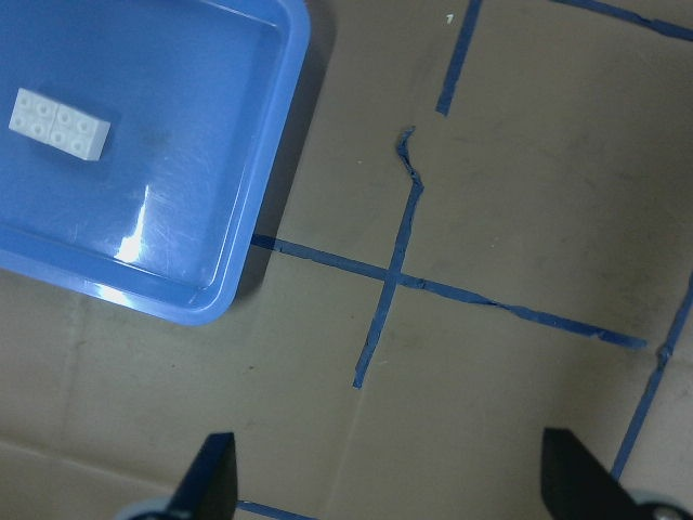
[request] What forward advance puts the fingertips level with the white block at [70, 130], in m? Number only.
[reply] 0.235
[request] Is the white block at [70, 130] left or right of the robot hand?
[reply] left
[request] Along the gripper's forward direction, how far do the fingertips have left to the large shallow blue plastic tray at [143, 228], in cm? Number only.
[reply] 26.0
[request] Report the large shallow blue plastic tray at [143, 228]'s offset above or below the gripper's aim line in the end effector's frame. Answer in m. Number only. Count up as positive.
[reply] 0.061
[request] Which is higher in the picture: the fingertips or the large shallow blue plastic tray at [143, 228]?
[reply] the large shallow blue plastic tray at [143, 228]
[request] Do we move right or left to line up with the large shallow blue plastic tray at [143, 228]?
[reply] left
